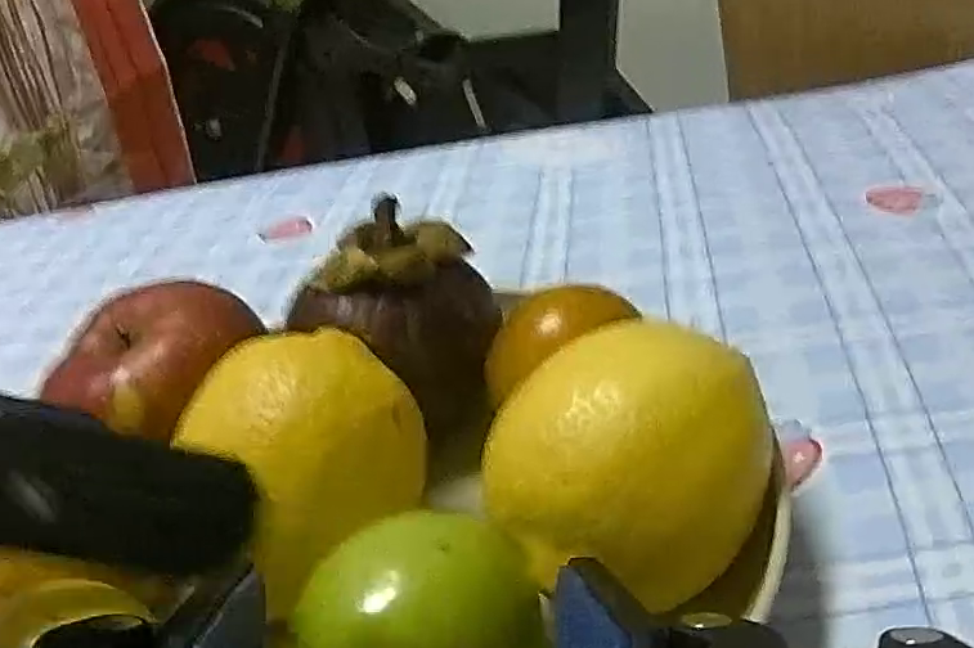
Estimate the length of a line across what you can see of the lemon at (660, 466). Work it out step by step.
Physical size ≈ 5.5 cm
Edge pixels: (491, 431), (765, 489)
Size in the image = sqrt((765 - 491)^2 + (489 - 431)^2) = 280 px
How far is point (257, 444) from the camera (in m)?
0.196
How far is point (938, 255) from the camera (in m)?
0.292
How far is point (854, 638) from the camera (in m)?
0.178
